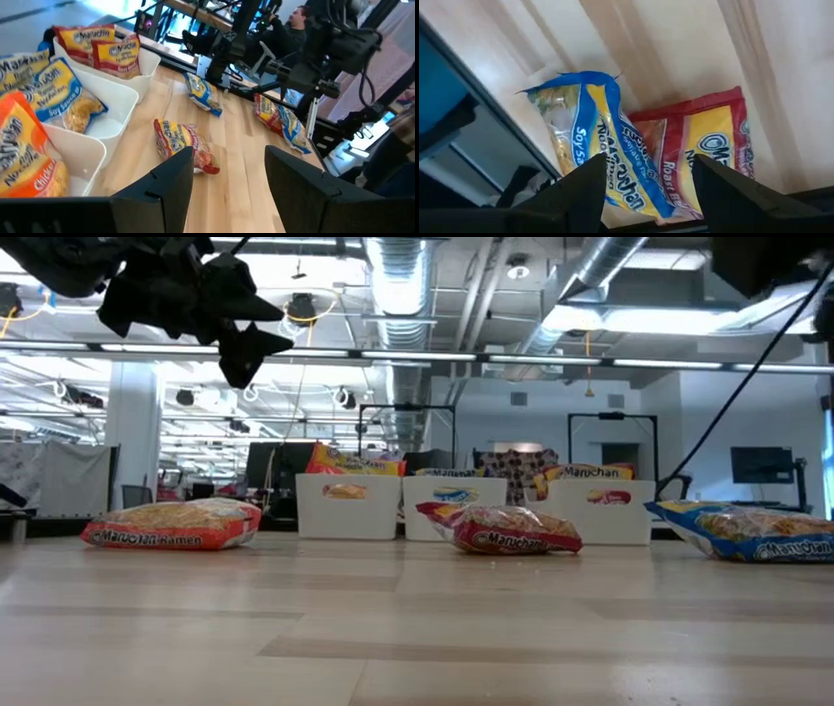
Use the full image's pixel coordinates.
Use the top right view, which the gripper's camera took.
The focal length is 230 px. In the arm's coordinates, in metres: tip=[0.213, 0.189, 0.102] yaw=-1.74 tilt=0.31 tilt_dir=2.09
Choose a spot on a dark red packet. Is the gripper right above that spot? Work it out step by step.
Dark red packet: pixel (709, 147)
Spot straight below the gripper: (672, 82)
Error right in the picture ≈ 0.033 m
Error up in the picture ≈ -0.028 m
Picture right, in the arm's axes = (cos(yaw), sin(yaw)) = (cos(-1.74), sin(-1.74)) = (-0.168, -0.986)
Picture up, in the arm's axes = (-sin(yaw), cos(yaw)) = (0.986, -0.168)
Move = error right × picture right + error up × picture up = 0.033 × (-0.168, -0.986) + (-0.028) × (0.986, -0.168) = (-0.033, -0.028) m
New position = tip + move = (0.213, 0.189) + (-0.033, -0.028) = (0.180, 0.161) m
Length of the move = √((-0.033)² + (-0.028)²) = 0.043 m
Lined up (within 0.02 m)? 0.043 ≥ 0.02, so no
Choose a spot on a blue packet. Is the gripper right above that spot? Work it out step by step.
Blue packet: pixel (586, 147)
Spot straight below the gripper: (672, 82)
Error right in the picture ≈ -0.056 m
Error up in the picture ≈ -0.036 m
Picture right, in the arm's axes = (cos(yaw), sin(yaw)) = (cos(-1.74), sin(-1.74)) = (-0.168, -0.986)
Picture up, in the arm's axes = (-sin(yaw), cos(yaw)) = (0.986, -0.168)
Move = error right × picture right + error up × picture up = -0.056 × (-0.168, -0.986) + (-0.036) × (0.986, -0.168) = (-0.026, 0.061) m
New position = tip + move = (0.213, 0.189) + (-0.026, 0.061) = (0.187, 0.250) m
Length of the move = √((-0.026)² + 0.061²) = 0.066 m
Lined up (within 0.02 m)? 0.066 ≥ 0.02, so no
